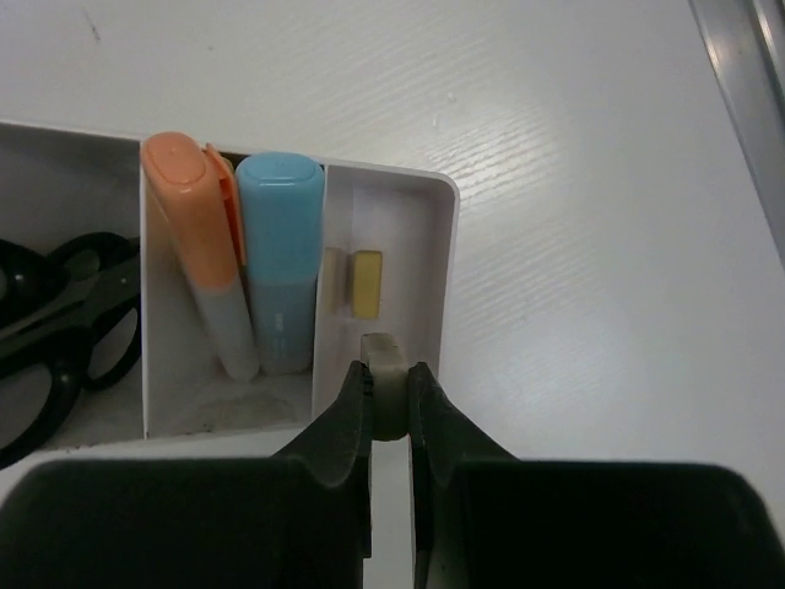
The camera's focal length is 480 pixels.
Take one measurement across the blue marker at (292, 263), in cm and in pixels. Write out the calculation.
True size: about 2.2 cm
Edge pixels: (247, 263), (319, 263)
Size in the image = 319 - 247 = 72 px
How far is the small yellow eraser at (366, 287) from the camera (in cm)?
23.6
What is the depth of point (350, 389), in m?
0.12
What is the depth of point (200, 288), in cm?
14.2
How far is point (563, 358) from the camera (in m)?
0.27
